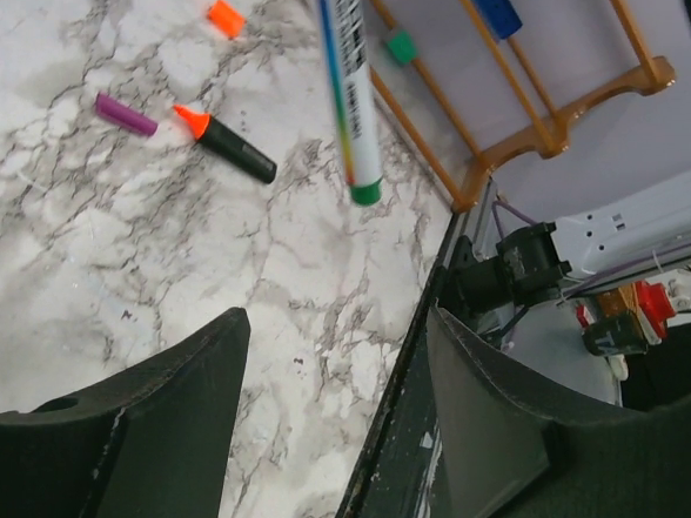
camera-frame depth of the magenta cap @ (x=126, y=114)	33 cm.
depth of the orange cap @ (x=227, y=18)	44 cm.
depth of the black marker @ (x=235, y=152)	39 cm.
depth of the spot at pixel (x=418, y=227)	59 cm.
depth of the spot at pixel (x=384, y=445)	41 cm.
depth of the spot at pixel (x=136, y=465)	7 cm.
